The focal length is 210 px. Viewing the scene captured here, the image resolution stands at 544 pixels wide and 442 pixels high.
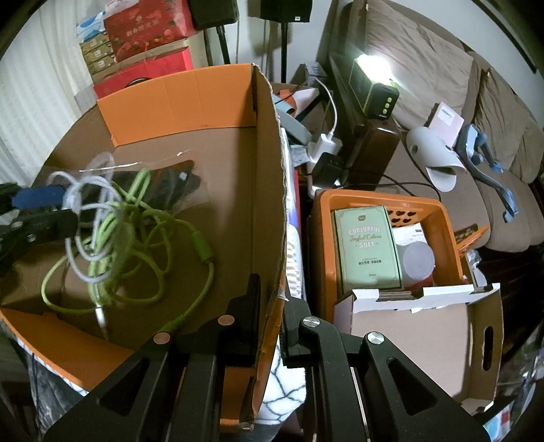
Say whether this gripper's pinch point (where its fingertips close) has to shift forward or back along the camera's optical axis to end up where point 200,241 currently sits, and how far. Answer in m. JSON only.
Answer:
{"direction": "forward", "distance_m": 0.043}

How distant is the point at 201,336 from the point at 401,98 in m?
0.82

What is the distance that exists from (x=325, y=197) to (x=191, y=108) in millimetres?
220

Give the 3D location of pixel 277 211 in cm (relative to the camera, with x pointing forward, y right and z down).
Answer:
(10.3, 0.5, -0.7)

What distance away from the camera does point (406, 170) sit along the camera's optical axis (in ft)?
1.52

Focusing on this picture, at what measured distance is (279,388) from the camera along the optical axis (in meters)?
0.12

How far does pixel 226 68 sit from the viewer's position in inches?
7.43

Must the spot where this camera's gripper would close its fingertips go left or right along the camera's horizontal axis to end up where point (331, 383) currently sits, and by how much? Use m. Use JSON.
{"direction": "right", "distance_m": 0.018}

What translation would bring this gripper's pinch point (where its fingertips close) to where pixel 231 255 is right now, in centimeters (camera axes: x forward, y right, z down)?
(4.5, -3.1, -1.2)

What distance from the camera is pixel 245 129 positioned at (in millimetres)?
260

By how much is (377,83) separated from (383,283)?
1.059ft

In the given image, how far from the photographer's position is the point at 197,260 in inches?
6.77

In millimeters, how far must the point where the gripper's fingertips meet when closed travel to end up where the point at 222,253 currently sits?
62

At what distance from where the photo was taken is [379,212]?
0.872ft

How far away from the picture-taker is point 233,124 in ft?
0.85

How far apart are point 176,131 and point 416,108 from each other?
76.0 cm

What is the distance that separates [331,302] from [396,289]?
0.08m

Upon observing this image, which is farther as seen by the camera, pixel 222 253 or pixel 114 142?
pixel 114 142

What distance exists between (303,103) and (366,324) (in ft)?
2.04

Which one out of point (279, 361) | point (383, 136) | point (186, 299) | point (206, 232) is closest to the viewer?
point (279, 361)

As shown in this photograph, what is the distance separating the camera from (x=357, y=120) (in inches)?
13.07

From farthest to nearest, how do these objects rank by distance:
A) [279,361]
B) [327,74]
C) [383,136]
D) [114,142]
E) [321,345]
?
1. [327,74]
2. [383,136]
3. [114,142]
4. [279,361]
5. [321,345]

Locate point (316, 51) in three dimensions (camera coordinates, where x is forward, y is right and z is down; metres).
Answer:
(0.707, 0.233, -0.819)

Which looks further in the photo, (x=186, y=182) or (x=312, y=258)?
(x=312, y=258)

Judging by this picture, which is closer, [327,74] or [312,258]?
[312,258]

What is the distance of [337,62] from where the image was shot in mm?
534

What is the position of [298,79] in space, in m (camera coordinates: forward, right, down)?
(0.838, 0.154, -0.720)
